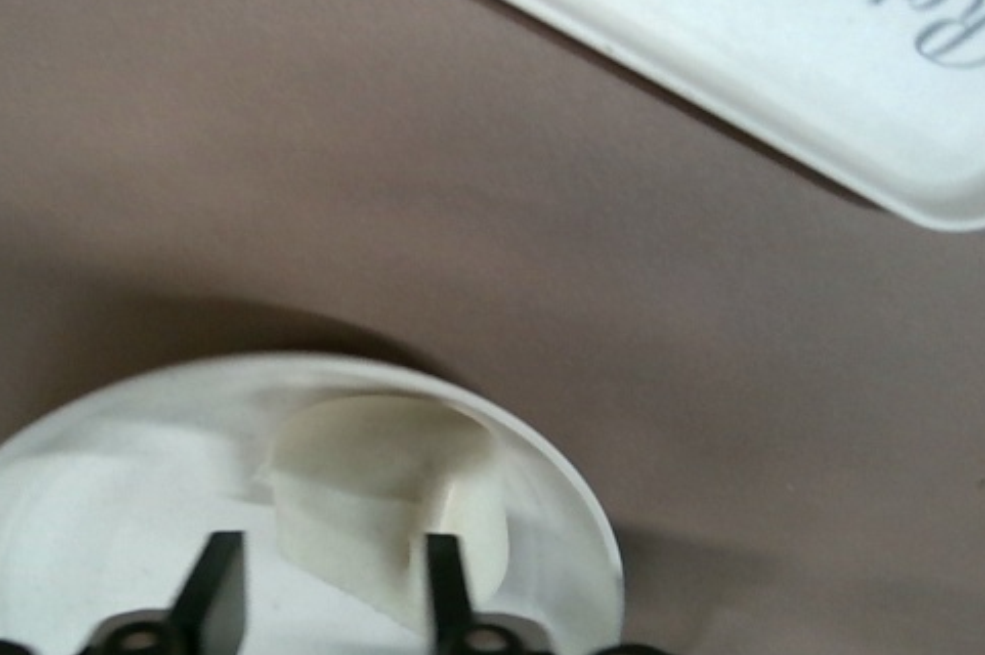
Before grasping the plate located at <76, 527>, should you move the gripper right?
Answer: no
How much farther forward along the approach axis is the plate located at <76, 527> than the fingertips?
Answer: approx. 5.0 centimetres
